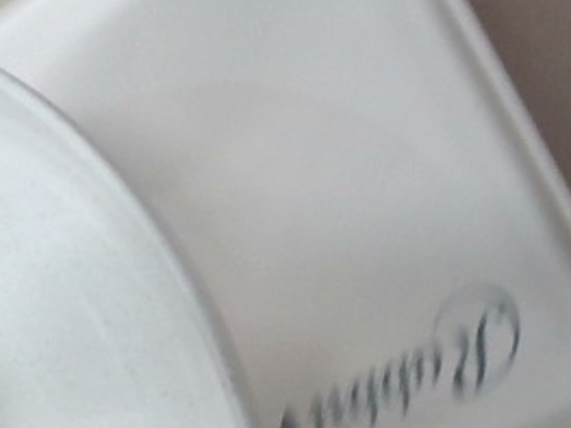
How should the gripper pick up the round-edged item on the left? Gently, by its rim
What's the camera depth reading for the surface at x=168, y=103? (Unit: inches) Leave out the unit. 10.4
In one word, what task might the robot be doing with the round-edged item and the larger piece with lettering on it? Placing
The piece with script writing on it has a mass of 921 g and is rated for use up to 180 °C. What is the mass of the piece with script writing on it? 921 g
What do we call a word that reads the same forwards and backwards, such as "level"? A word that reads the same in both directions is called a palindrome.
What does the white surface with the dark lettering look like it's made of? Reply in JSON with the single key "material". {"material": "glazed ceramic or smooth plastic"}
